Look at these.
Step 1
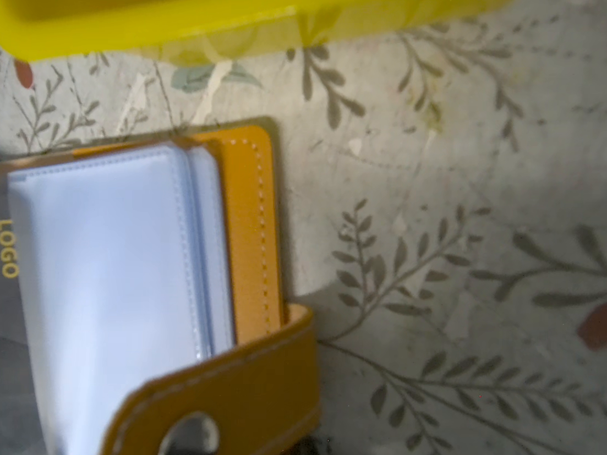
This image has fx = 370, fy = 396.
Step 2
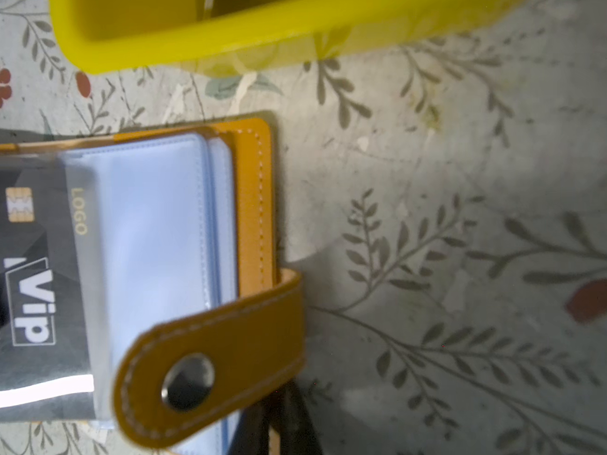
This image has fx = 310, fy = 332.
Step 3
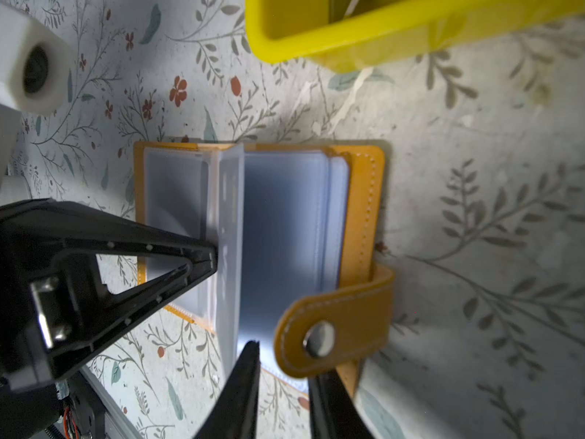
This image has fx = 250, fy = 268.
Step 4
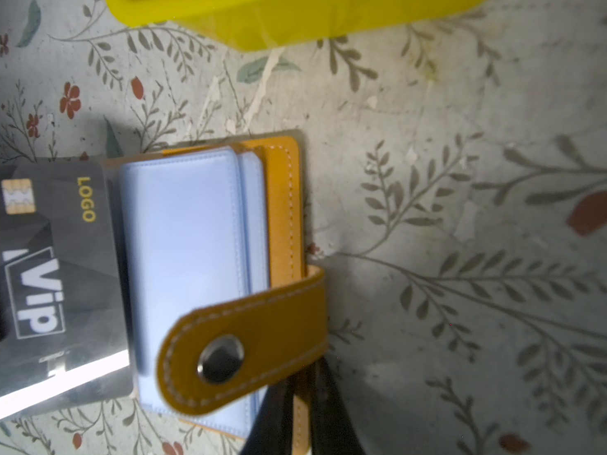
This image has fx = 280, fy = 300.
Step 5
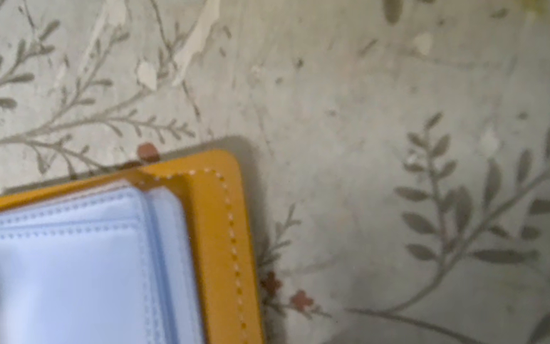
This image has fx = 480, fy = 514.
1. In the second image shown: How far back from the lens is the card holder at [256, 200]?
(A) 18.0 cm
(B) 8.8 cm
B
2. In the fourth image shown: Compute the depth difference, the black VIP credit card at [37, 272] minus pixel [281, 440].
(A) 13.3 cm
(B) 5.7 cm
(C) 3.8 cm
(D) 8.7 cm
C
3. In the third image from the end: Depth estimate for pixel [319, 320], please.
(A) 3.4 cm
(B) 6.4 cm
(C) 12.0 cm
B
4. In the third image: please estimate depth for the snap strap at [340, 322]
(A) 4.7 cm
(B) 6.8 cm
B
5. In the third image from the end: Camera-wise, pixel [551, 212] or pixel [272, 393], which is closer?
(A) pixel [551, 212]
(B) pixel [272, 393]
A
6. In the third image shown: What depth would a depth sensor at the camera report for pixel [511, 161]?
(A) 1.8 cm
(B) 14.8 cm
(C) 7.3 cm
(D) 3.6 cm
C
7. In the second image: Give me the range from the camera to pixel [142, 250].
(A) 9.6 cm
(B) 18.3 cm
A
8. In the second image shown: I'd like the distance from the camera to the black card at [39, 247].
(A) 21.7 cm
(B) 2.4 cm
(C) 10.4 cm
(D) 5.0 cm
C
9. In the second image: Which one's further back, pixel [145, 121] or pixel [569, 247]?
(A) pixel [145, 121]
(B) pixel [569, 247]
A
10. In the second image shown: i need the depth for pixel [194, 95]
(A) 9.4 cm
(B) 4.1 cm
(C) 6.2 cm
A
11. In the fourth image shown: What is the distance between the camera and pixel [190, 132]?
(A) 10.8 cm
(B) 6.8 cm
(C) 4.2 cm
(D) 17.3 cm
A
